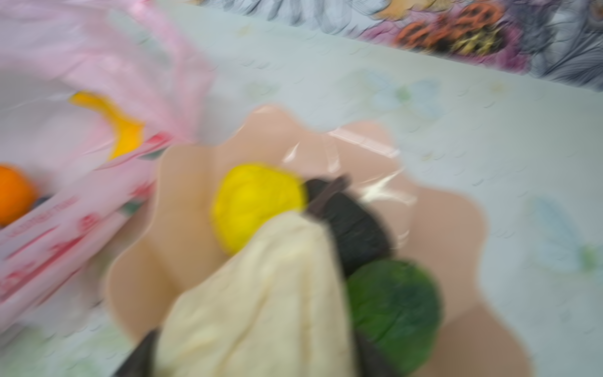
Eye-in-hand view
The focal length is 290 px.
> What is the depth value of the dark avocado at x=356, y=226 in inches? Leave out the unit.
8.6
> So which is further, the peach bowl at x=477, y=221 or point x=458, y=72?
point x=458, y=72
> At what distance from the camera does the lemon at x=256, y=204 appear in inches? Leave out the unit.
7.6
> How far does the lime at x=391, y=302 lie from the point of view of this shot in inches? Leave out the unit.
7.1
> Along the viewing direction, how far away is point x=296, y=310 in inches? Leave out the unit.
3.1
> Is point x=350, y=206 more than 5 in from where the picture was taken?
Yes.
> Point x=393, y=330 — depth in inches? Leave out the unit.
6.8
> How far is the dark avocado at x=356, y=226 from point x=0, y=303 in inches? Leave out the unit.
8.6
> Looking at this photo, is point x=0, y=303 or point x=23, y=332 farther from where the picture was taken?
point x=23, y=332
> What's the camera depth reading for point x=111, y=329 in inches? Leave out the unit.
7.7
